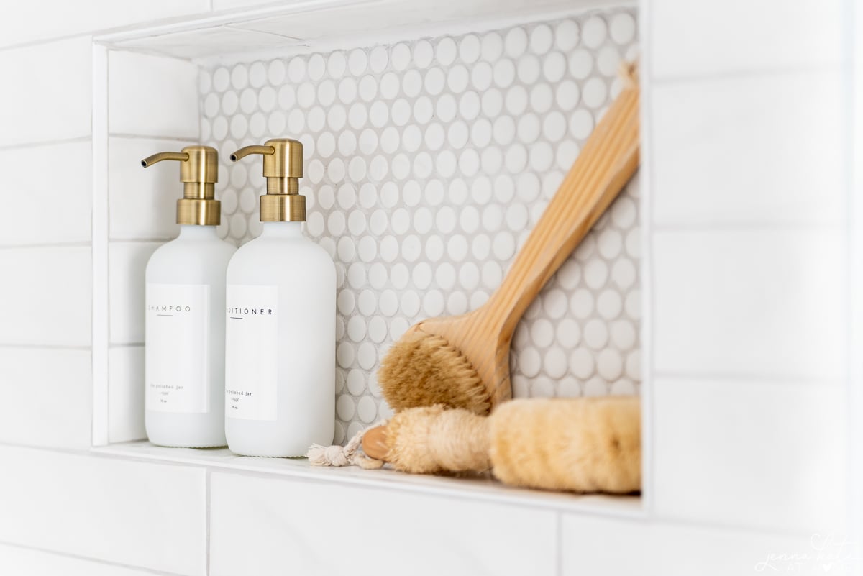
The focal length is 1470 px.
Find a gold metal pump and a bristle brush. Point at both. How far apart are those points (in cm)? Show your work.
Gold metal pump: at (280, 178), depth ≈ 101.1 cm
Bristle brush: at (491, 326), depth ≈ 96.4 cm
Difference in the image plane ≈ 17.6 cm
Depth difference = 101.1 − 96.4 = 4.7 cm
Distance = √(difference in the image plane² + depth difference²) = √(17.6² + 4.7²) = 18.2 cm
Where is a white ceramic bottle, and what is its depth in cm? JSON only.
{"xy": [280, 323], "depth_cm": 99.1}
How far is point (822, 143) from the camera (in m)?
0.796
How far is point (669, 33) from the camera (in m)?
0.829
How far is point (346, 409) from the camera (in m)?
1.045
